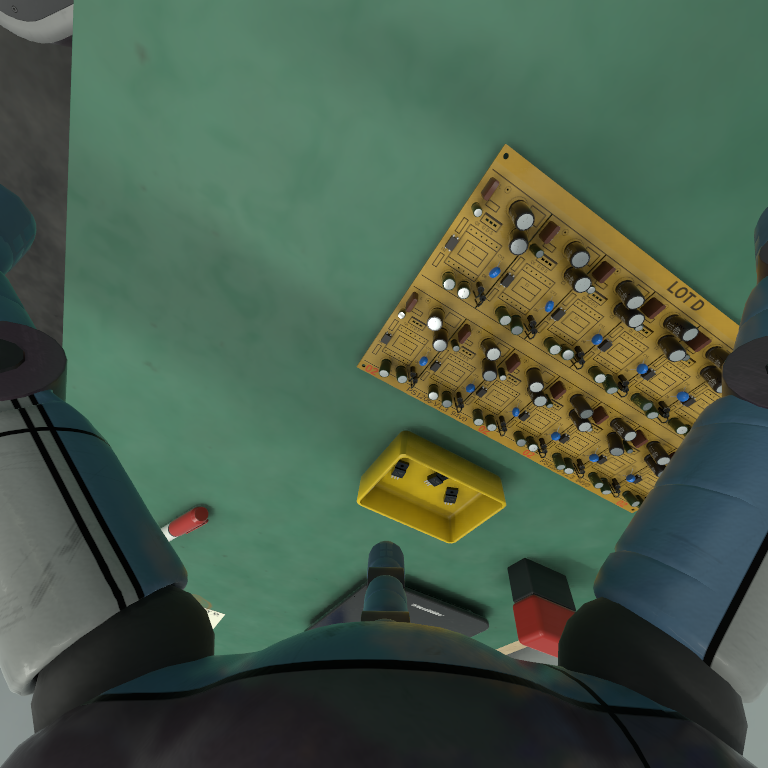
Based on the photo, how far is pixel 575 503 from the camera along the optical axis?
0.322m

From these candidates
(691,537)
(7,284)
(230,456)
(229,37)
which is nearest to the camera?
(691,537)

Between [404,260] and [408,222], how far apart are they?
21 millimetres

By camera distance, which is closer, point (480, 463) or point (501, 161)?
point (501, 161)

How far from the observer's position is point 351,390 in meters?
0.270

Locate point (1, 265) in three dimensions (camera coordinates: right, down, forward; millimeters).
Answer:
(-82, -25, 78)

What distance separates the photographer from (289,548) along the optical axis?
0.411 metres

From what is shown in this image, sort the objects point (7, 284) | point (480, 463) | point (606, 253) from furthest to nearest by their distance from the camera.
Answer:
point (480, 463)
point (606, 253)
point (7, 284)

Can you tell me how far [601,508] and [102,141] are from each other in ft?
1.417

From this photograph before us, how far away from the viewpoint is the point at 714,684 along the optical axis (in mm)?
40

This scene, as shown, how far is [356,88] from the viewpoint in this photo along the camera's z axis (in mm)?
167

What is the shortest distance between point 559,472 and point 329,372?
19.9 cm

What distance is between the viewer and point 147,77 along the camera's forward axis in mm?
171

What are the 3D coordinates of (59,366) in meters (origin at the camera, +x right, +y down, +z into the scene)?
(-0.054, -0.003, 0.061)

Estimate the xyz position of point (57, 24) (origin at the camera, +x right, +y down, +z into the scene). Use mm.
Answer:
(-523, -576, 587)

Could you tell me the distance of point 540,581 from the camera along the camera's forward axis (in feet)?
1.196

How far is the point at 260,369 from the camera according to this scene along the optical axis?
26.6 cm

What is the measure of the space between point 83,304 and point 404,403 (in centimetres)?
23.0

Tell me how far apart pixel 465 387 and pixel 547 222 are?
11.1 centimetres

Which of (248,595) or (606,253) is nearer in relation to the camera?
(606,253)

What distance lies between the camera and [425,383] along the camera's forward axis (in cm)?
25.4

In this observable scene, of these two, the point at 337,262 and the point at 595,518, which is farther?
the point at 595,518

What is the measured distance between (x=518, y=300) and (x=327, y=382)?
140 mm
